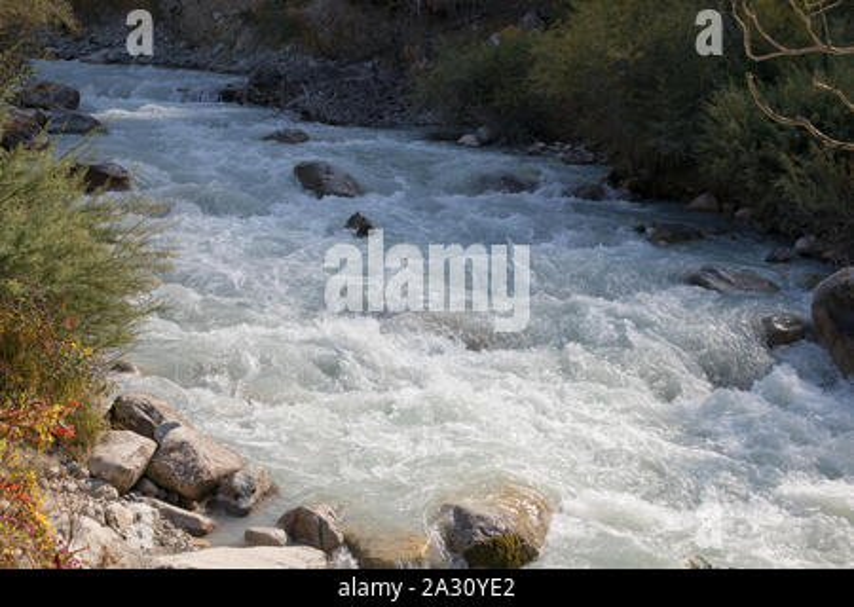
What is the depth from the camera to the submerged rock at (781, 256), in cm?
968.0
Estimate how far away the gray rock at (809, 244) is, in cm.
980.5
